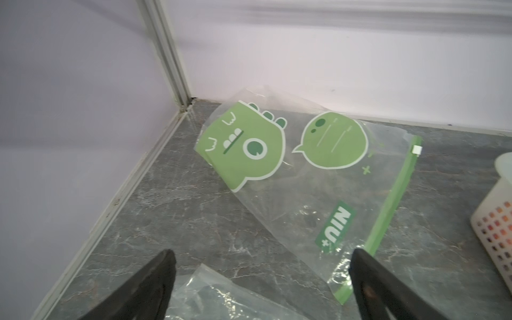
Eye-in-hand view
> Are my finger tips less than 400 millimeters off from the green dino bag seen at x=277, y=155? Return a boolean.
True
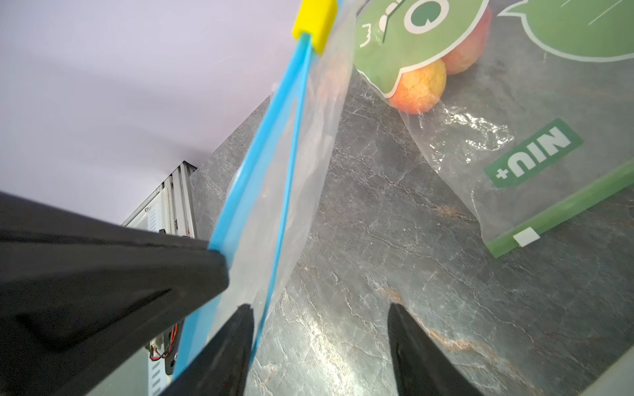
> Are my finger tips less than 330 millimeters off from the green bag seen at x=532, y=144? Return a boolean.
True
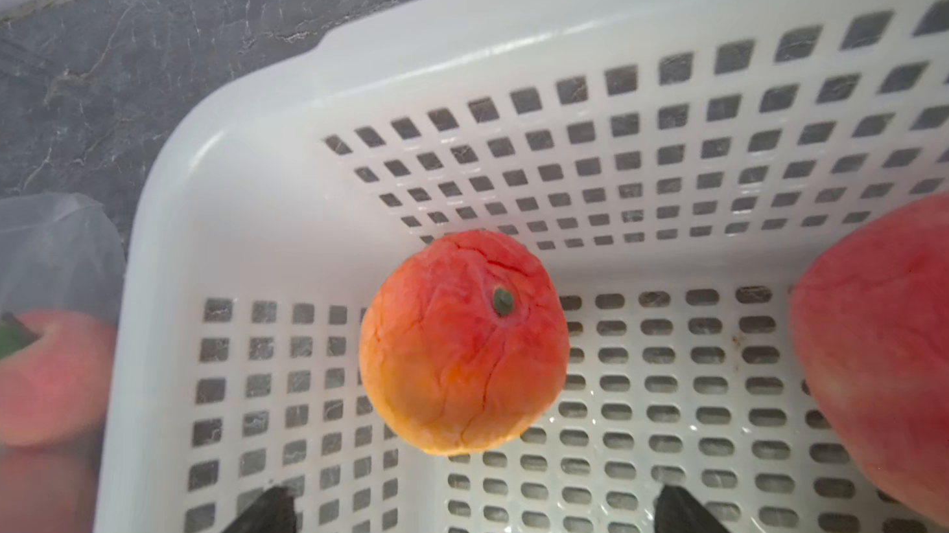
> Are my finger tips less than 78 millimeters off from the peach seen at x=462, y=339? Return a boolean.
True
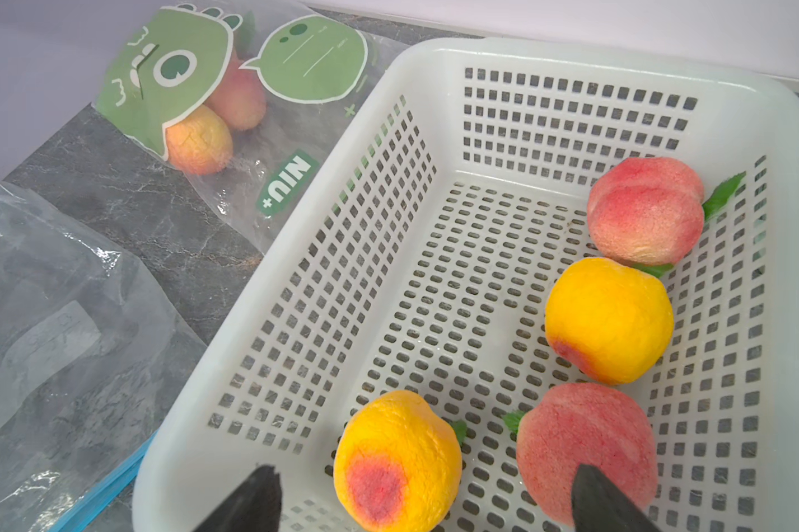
> Are my finger tips less than 300 millimeters off from the pink peach seen at x=587, y=450? Return a boolean.
True
